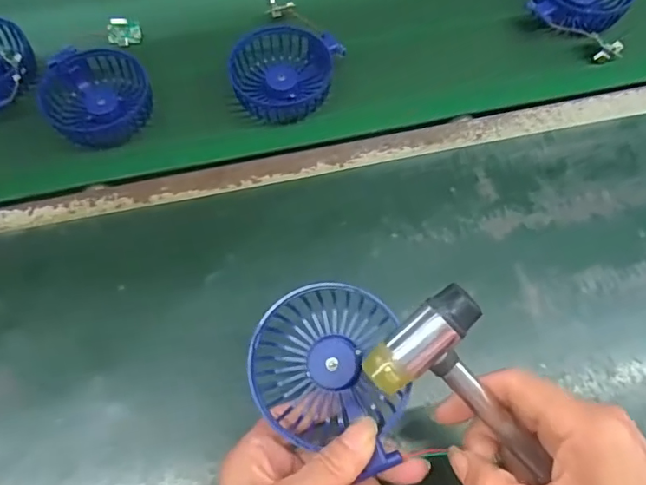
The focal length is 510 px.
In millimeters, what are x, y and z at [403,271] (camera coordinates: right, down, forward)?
(61, 22, 384)

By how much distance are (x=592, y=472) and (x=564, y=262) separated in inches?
8.10

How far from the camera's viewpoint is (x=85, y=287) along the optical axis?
369 mm

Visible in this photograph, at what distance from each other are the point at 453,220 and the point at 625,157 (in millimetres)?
159

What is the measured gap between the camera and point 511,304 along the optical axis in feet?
1.22

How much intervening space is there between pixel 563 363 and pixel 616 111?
0.767 ft

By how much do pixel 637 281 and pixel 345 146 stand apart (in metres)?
0.24

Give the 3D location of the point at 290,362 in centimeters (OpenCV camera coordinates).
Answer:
(-1.9, 7.2, 30.4)

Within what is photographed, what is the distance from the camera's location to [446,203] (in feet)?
1.33

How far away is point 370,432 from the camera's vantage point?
0.26 m

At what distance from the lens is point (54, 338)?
354mm

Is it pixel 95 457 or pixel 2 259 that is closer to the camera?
pixel 95 457

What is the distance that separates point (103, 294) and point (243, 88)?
0.21m

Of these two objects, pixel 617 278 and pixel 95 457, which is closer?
pixel 95 457

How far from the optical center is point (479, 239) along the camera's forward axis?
1.289 ft

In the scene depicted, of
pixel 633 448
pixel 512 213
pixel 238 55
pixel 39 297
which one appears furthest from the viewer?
pixel 238 55

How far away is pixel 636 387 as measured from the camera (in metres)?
0.35

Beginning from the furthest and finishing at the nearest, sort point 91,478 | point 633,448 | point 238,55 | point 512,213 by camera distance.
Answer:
point 238,55
point 512,213
point 91,478
point 633,448

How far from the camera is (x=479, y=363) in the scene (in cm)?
35.8

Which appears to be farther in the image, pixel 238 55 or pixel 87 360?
pixel 238 55

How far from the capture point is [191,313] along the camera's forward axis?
365 millimetres

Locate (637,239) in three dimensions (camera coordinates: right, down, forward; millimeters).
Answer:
(241, -2, 395)

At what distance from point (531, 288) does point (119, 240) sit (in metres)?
0.31
